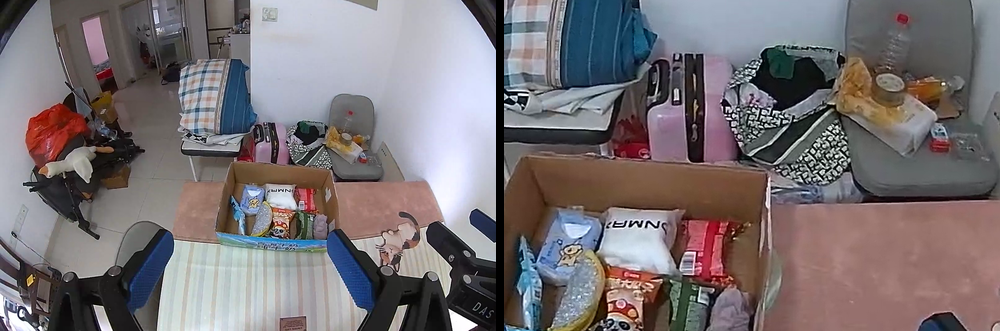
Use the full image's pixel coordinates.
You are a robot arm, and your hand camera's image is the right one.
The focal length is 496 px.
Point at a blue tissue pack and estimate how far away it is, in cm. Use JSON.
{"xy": [566, 243], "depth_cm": 65.4}
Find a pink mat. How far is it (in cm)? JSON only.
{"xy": [938, 263], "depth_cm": 66.1}
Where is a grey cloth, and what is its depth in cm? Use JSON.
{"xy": [731, 317], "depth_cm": 55.2}
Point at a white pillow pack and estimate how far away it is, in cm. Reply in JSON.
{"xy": [638, 236], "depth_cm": 63.2}
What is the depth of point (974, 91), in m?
1.348
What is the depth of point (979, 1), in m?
1.235
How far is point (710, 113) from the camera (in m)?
1.245
